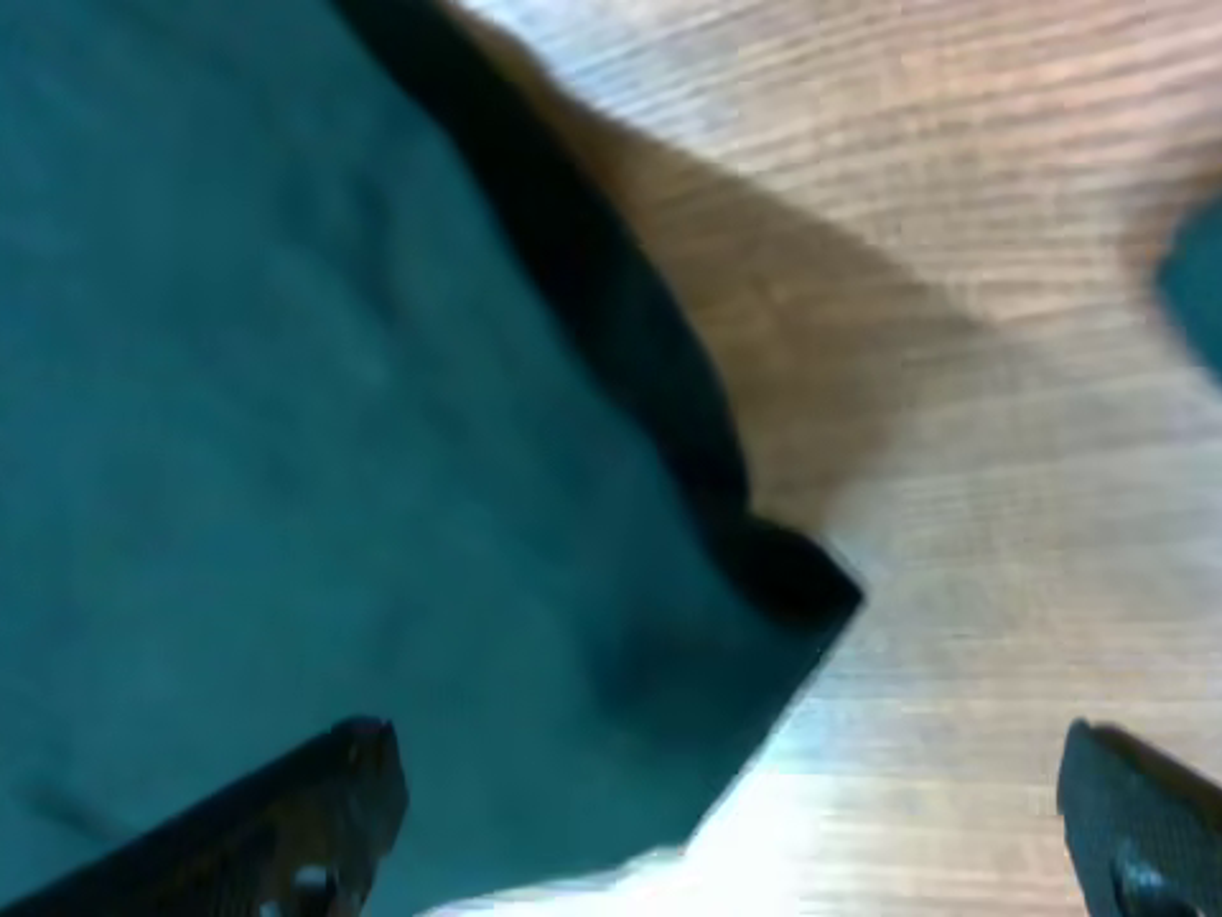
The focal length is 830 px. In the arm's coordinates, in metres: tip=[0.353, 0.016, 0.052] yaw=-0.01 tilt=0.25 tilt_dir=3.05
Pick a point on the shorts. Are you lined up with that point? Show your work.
Shorts: pixel (227, 383)
Spot straight below the gripper: (820, 506)
Offset right in the picture ≈ -0.129 m
Offset up in the picture ≈ 0.014 m
Picture right, in the arm's axes = (cos(yaw), sin(yaw)) = (cos(-0.01), sin(-0.01)) = (1.000, -0.010)
Picture up, in the arm's axes = (-sin(yaw), cos(yaw)) = (0.010, 1.000)
Move = offset right · picture right + offset up · picture up = -0.129 · (1.000, -0.010) + 0.014 · (0.010, 1.000) = (-0.129, 0.015) m
Target = tip + move = (0.353, 0.016) + (-0.129, 0.015) = (0.224, 0.031) m
Length of the move = √((-0.129)² + 0.015²) = 0.130 m
Lined up (within 0.02 m)? 0.130 ≥ 0.02, so no
